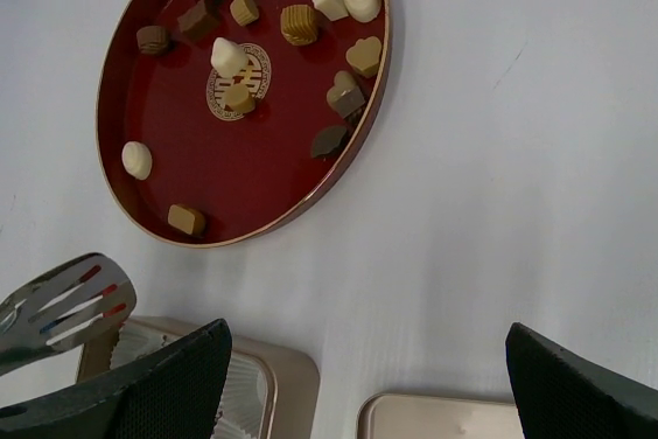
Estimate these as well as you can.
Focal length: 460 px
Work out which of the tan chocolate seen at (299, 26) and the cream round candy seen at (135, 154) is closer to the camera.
tan chocolate
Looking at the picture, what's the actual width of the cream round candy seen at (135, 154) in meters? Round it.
0.03
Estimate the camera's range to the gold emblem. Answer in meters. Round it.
0.39
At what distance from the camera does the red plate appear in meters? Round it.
0.38
